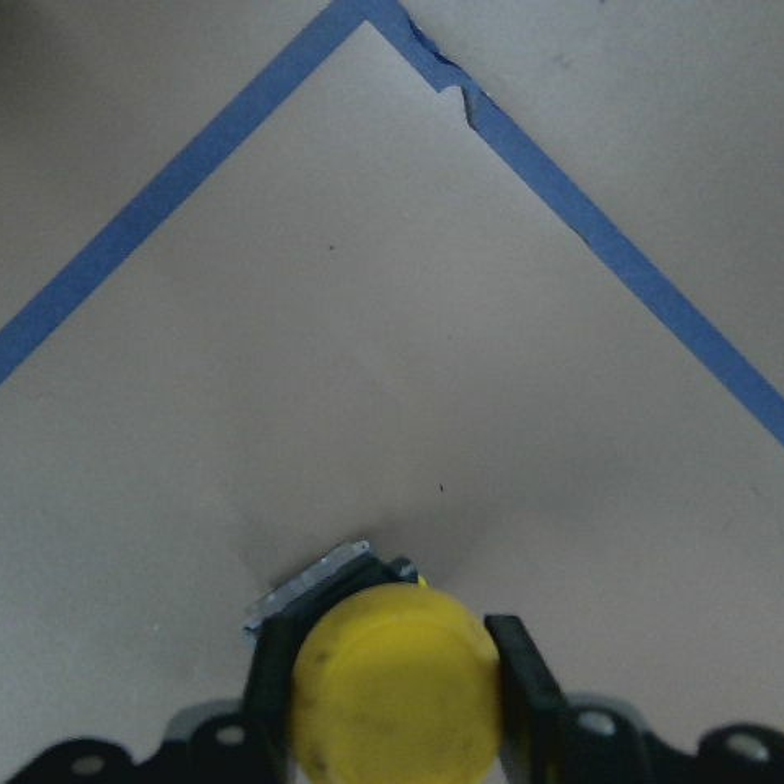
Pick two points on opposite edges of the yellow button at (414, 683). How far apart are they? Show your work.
Real size: about 3.6 cm
Edge pixels: (294, 683), (498, 683)
Size in pixels = 498 - 294 = 204 px
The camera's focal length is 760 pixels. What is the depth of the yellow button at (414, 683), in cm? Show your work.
Depth = focal length * real size / size in pixels = 760 * 3.6 / 204 = 13.4 cm
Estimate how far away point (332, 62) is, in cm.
21.3
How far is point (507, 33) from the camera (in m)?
0.217
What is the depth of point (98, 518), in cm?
20.5
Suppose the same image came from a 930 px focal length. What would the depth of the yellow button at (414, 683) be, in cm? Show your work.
Depth = focal length * real size / size in pixels = 930 * 3.6 / 204 = 16.4 cm
